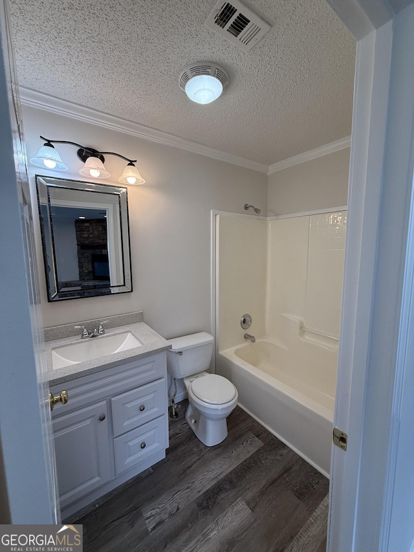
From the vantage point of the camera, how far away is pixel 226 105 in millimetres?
1468

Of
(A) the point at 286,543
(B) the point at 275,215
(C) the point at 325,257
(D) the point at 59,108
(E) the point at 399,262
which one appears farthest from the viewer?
(B) the point at 275,215

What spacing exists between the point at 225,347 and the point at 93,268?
151 cm

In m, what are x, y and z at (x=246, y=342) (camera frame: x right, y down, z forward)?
(0.45, 0.76, 2.54)

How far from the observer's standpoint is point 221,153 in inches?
85.5

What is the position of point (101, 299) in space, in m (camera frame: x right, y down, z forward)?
(-0.81, 0.18, 1.71)

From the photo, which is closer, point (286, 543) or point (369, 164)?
point (369, 164)

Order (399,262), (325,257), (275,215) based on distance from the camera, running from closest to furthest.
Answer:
(399,262)
(325,257)
(275,215)

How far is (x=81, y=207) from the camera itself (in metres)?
1.58

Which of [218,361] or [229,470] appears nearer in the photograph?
[229,470]

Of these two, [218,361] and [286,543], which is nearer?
[286,543]

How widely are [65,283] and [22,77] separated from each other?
120 cm

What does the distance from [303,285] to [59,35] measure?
2.46 meters

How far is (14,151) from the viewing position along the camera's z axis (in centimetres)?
31

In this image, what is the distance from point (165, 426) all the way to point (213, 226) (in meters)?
1.72

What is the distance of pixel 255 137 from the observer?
188 centimetres

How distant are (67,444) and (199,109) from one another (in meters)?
2.18

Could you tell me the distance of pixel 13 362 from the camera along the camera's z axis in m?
0.31

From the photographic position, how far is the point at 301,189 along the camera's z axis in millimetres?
2303

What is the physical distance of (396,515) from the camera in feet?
2.29

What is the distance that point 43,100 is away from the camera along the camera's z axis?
54.6 inches

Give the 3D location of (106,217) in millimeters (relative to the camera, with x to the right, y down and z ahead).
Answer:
(-760, -440, 1676)

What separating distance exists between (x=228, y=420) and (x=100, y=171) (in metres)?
2.26
